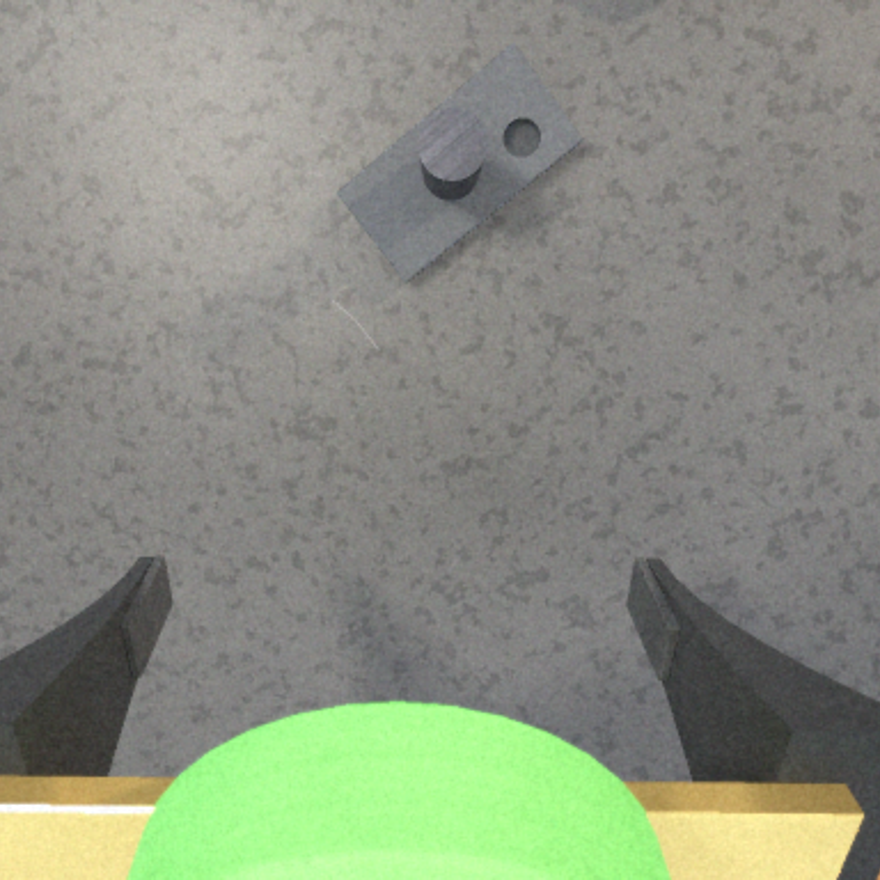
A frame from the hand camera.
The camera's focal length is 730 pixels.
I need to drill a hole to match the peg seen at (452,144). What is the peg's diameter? 0.018 metres
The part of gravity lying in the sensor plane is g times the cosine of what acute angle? 79°
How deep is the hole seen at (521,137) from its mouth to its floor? 0.006 metres
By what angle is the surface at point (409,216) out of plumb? 90°
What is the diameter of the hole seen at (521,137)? 0.011 metres
